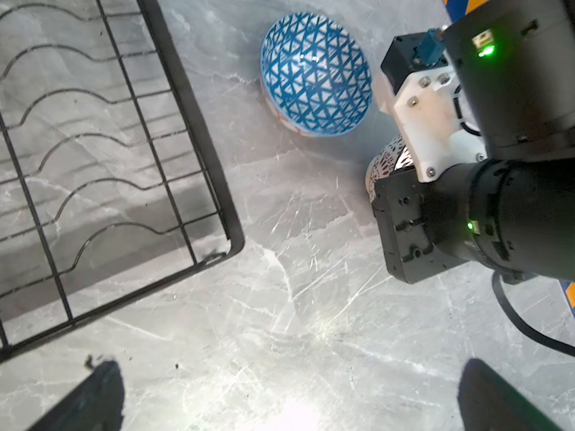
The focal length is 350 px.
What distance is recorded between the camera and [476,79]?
0.137 m

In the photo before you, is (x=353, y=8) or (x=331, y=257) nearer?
(x=331, y=257)

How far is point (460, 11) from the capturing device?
52.8 centimetres

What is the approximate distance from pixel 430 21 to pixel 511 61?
41.1 centimetres

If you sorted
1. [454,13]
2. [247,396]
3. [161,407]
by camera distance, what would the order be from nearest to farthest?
1. [161,407]
2. [247,396]
3. [454,13]

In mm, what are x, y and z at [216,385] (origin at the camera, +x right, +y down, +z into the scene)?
(-59, 131, 306)

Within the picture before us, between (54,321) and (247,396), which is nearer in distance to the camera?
(54,321)

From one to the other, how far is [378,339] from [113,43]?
1.197 ft

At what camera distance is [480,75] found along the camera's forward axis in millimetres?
135

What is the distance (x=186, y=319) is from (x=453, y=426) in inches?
12.02

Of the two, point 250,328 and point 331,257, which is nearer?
point 250,328

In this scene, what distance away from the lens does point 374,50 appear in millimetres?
416

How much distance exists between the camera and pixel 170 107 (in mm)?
317

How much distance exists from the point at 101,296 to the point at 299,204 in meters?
0.186

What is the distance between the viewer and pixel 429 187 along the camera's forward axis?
221mm

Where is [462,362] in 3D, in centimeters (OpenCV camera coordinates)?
(19.8, 15.3, 40.4)

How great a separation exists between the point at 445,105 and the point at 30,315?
0.321 metres

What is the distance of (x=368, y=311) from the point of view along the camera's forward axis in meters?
0.368

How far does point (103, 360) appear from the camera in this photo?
0.278 metres

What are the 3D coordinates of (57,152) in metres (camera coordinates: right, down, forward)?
(-0.184, -0.048, 0.279)

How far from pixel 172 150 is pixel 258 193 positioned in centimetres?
8.7

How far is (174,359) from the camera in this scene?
0.296 m

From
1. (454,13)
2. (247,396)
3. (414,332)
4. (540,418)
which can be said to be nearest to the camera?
(540,418)
